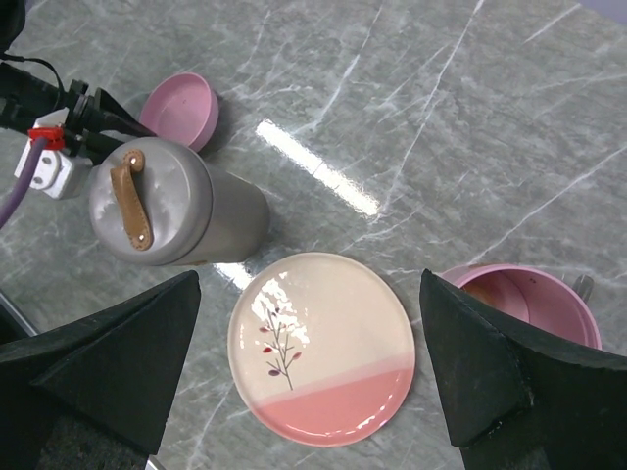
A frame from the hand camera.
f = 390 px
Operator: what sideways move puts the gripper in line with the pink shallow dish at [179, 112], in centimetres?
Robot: Left: 17.8 centimetres.
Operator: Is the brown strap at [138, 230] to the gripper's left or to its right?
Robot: Left.
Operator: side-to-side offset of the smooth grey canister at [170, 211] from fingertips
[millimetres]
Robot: Left: 114 millimetres.
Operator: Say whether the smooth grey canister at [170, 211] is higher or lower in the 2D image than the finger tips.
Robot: Higher.
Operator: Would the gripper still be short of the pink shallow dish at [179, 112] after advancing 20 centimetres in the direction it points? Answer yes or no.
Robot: Yes.
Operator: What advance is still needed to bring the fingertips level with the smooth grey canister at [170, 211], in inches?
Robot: 4.9 inches.
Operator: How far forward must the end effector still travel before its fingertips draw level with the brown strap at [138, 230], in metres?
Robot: 0.113 metres.
